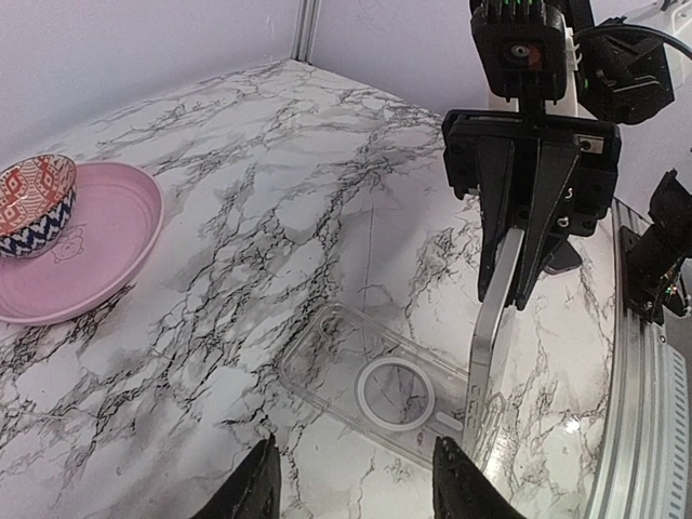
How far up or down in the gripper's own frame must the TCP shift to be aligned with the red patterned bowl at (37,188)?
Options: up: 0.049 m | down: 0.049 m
up: 0.049 m
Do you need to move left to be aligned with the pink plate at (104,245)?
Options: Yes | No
Yes
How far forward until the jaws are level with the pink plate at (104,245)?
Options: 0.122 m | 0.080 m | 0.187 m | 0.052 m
0.187 m
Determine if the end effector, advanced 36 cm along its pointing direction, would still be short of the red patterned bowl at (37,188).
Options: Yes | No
No
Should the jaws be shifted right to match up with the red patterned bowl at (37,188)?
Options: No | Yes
No
